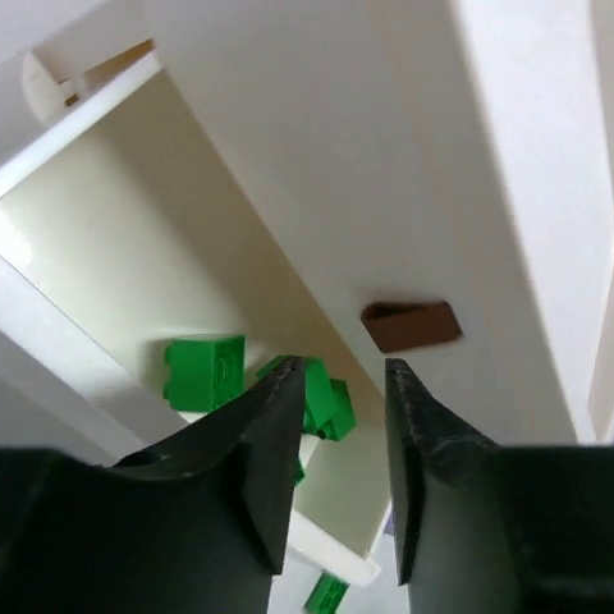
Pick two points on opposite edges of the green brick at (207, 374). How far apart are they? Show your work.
Physical size ~ 3.3 cm
Endpoints: (170, 374), (243, 374)
Size in the image = 243 - 170 = 73 px
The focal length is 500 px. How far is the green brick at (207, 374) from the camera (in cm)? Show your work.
Distance = focal length * physical size / size in the image = 500 * 3.3 / 73 = 22.6 cm
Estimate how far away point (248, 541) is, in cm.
8.0
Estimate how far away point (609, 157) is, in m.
0.31
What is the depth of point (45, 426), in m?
0.27
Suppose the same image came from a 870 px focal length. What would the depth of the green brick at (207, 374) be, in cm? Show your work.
Distance = focal length * physical size / size in the image = 870 * 3.3 / 73 = 39.3 cm
